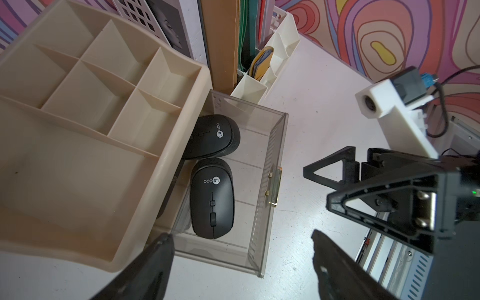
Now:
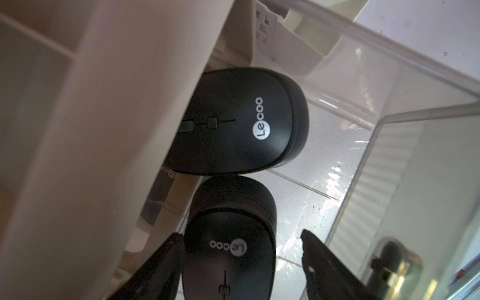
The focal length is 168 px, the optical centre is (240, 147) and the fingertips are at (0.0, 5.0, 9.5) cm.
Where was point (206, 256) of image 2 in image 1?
[202, 187]
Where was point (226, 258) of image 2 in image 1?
[211, 186]
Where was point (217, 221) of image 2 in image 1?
[205, 171]
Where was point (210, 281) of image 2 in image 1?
[205, 198]
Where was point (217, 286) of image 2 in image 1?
[208, 200]
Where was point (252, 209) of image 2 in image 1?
[220, 166]
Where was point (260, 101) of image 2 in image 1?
[218, 124]
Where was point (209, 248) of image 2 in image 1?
[203, 183]
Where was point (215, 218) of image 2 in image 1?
[204, 170]
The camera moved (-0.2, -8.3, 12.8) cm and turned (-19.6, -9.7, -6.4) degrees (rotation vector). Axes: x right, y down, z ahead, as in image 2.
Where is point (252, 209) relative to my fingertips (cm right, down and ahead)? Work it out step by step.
Same point in image 1: (220, 166)
Lens distortion: small
Without the rotation = (220, 166) rotated by (19.6, 9.7, 6.4) degrees = (250, 107)
Parallax in y = 107 − 209 = -102 px
Pixels from centre = 107 − 147 = -40 px
Depth = (focal length × move down − pixels from centre × move ahead) / parallax = (168 × (-8.3) − (-40) × 12.8) / (-102) = (-1394.4 − (-512)) / (-102) = -882.4 / (-102) = 8.7 cm
Right of the camera ≈ 0.6 cm
Down from the camera ≈ 3.0 cm
From the fingertips = (right, down, depth) − fingertips = (0.6, 3.0, 8.7) − (0.0, 5.0, 9.5) = (0.6, -2.0, -0.8) cm
Would closing now pinch that exact spot? no
